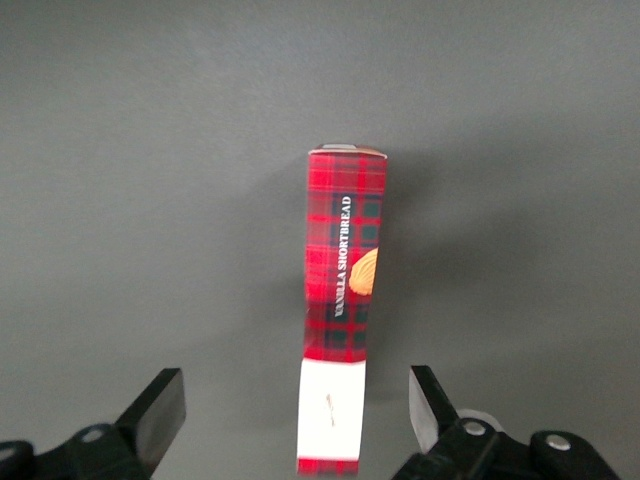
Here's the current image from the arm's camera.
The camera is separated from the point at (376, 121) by 290 mm.
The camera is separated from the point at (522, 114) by 286 mm.
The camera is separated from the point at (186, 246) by 321 mm.
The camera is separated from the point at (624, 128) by 287 mm.
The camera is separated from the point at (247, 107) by 289 mm.
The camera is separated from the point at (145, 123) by 294 mm.
